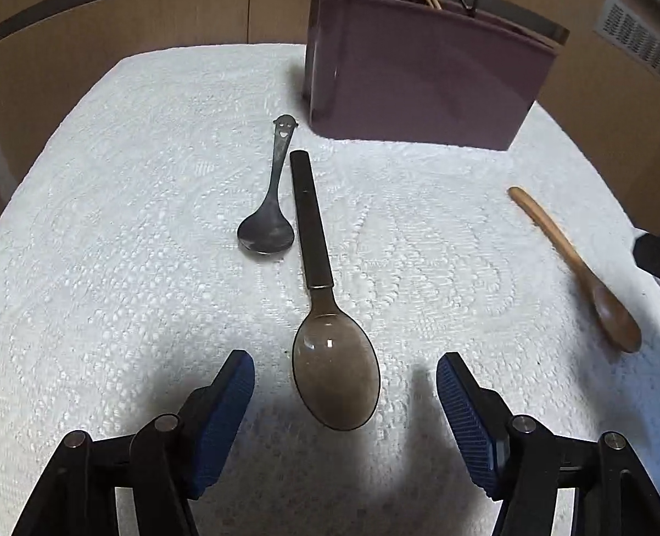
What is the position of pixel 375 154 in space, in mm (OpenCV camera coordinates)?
(31, -77, 218)

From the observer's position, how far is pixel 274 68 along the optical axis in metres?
0.287

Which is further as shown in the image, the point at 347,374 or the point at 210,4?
the point at 210,4

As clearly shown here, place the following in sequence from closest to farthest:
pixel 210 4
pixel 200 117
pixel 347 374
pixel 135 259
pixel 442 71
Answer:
pixel 347 374 → pixel 135 259 → pixel 442 71 → pixel 200 117 → pixel 210 4

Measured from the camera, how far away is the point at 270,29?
0.330 metres

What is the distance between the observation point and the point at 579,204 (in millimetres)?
229

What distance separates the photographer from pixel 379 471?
109mm

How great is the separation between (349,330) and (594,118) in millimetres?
614

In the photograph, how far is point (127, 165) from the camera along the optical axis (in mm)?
186

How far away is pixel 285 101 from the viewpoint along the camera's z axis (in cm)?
24.7

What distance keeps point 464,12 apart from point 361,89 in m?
0.138

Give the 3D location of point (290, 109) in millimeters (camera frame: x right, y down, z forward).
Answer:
(-32, -123, 240)

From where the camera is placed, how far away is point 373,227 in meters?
0.178

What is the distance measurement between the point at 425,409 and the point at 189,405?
0.091 meters

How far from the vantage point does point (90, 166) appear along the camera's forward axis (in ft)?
0.601

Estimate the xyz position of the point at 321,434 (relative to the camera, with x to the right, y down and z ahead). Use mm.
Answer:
(-4, 62, 115)

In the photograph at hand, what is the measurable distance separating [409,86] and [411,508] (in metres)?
0.229

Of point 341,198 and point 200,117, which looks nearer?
point 341,198

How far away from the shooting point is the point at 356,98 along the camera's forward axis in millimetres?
197

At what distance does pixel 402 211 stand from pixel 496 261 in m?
0.062

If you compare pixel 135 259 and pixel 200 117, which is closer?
pixel 135 259

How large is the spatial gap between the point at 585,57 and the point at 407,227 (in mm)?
482

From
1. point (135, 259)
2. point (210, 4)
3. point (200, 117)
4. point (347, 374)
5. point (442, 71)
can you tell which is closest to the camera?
point (347, 374)
